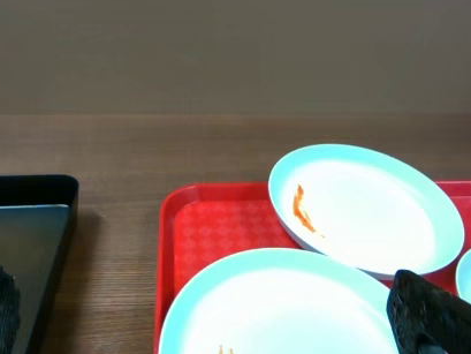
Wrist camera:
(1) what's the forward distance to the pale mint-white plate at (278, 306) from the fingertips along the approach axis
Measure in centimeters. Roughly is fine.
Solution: 14 centimeters
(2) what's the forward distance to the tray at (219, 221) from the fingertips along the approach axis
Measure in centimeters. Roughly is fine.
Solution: 24 centimeters
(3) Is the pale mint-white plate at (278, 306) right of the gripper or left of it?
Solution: Right
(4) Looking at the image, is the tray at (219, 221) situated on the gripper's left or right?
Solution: Right
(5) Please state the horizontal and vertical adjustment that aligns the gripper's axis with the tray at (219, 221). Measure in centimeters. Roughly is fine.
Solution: Right 2 centimeters / down 15 centimeters
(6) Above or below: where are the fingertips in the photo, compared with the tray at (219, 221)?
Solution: Below
